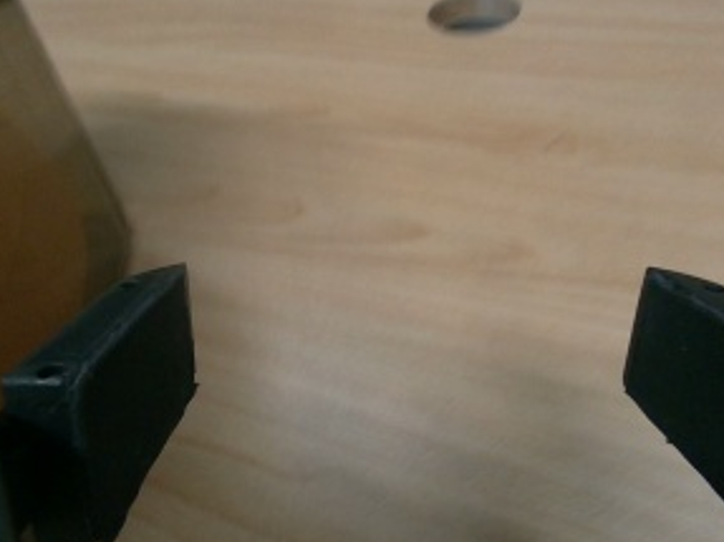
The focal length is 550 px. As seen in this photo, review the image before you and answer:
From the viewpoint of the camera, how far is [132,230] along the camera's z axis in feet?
0.73

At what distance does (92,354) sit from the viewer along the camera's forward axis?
6.6cm

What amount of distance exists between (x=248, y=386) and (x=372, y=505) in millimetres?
52

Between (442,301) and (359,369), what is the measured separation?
0.04 meters

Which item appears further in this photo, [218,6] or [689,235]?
[218,6]

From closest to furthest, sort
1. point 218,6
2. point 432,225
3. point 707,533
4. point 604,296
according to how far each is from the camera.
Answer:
point 707,533 → point 604,296 → point 432,225 → point 218,6

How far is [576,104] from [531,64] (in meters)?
0.04

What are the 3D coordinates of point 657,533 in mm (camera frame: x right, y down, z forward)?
(69, 61, 127)

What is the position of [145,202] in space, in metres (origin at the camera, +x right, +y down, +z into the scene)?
(-0.092, -0.029, 0.231)

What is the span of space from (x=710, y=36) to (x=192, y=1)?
0.991 ft

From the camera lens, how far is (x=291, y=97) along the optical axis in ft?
0.88

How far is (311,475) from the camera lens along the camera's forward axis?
5.80 inches

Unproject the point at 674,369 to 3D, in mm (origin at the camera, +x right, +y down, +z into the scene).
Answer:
(48, 15, 85)

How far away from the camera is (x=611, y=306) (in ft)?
0.55

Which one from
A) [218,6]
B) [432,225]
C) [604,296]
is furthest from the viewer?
[218,6]

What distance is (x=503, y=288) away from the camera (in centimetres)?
17.8

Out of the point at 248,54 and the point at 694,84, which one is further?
the point at 248,54

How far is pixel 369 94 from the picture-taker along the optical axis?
0.26 meters

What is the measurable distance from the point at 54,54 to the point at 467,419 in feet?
1.13

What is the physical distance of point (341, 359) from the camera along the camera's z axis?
0.555ft

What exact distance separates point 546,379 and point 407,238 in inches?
2.75

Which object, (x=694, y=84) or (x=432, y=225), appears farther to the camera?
(x=694, y=84)

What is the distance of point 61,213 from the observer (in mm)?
177
